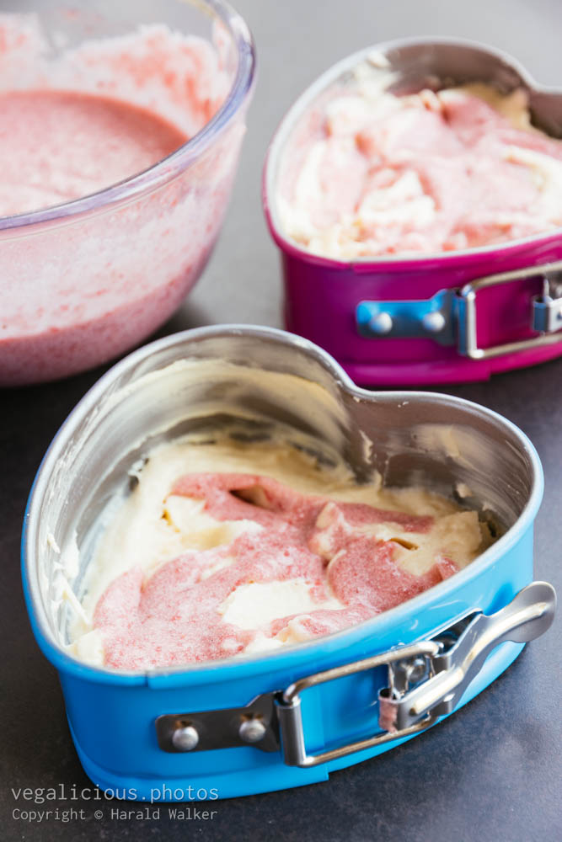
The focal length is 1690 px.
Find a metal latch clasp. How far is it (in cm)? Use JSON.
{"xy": [398, 703], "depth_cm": 30.5}
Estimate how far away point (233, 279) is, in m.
0.443
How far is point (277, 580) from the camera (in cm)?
34.2
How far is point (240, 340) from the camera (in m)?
0.371
